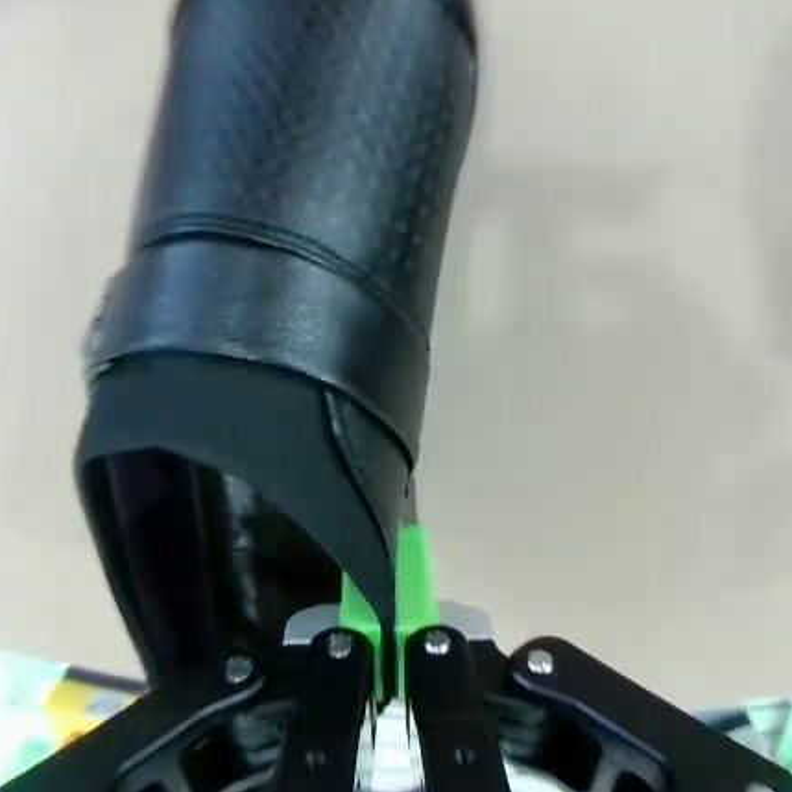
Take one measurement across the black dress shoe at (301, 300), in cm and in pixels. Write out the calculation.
Real size ≈ 6.0 cm
Edge pixels: (120, 272), (430, 320)
Size in the image = √((430 − 120)² + (320 − 272)²) = 314 px
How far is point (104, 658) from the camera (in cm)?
30.7
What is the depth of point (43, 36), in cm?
24.0
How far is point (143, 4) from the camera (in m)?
0.23
